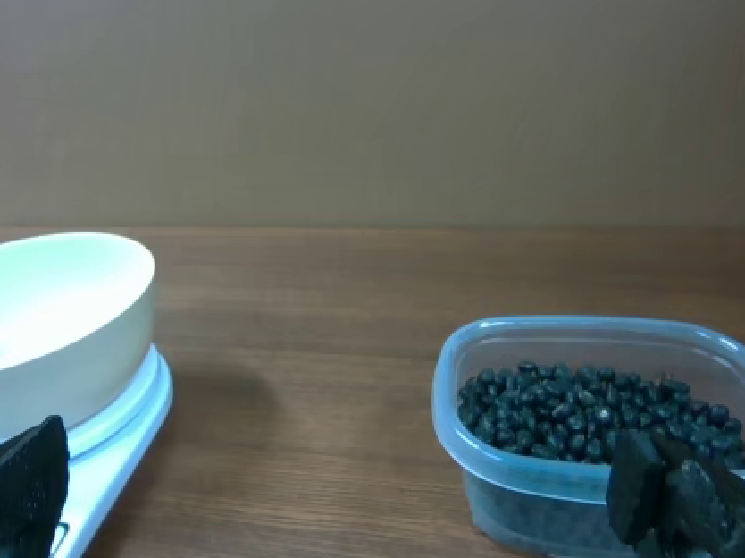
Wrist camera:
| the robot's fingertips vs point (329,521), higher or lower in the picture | Higher. |
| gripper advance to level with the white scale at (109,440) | 7.1 inches. |
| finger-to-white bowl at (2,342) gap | 15.0 inches. |
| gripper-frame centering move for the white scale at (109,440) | Left 5.4 inches, down 6.6 inches. |
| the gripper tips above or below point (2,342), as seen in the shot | Below. |
